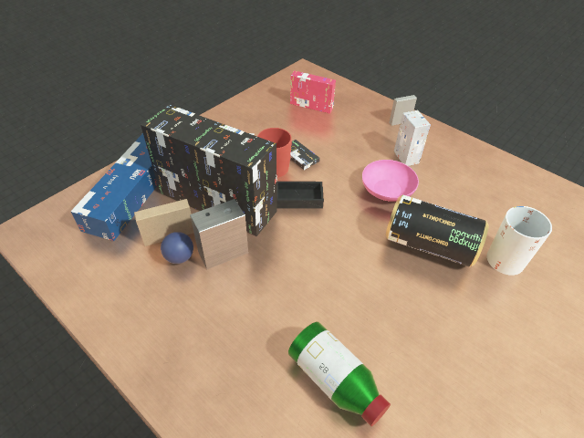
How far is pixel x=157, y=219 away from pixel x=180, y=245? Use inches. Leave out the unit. 2.1
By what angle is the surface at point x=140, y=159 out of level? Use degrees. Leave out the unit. 0
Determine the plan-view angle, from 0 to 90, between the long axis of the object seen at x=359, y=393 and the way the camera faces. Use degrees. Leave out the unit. 43
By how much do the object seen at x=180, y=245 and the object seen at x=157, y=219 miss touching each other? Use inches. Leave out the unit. 0.6
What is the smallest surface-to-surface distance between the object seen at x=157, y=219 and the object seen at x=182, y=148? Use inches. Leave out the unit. 1.1
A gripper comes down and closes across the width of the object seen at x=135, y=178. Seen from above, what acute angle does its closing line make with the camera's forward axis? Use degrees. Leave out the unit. 72
